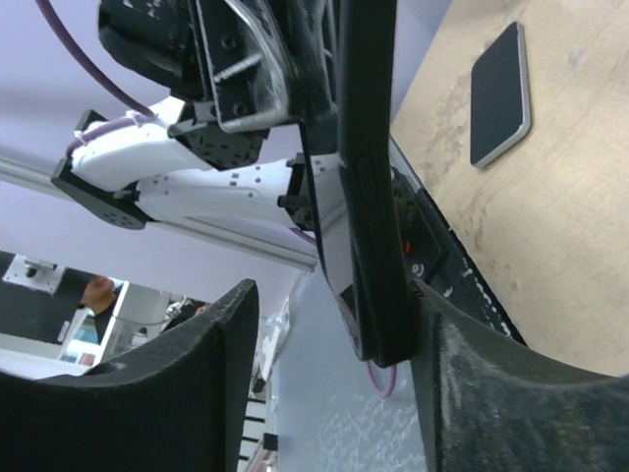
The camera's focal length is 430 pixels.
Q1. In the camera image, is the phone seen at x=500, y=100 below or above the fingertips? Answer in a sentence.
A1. The phone seen at x=500, y=100 appears above the fingertips in the camera image.

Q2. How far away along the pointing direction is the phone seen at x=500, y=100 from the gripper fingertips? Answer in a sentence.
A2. The remaining forward travel before the fingers are even with the phone seen at x=500, y=100 is 10.7 inches.

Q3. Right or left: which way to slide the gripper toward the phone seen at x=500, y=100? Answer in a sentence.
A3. The side of the gripper that the phone seen at x=500, y=100 is on is the right.

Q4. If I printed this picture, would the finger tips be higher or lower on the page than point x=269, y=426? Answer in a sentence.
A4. In the picture, the finger tips appear higher than point x=269, y=426.

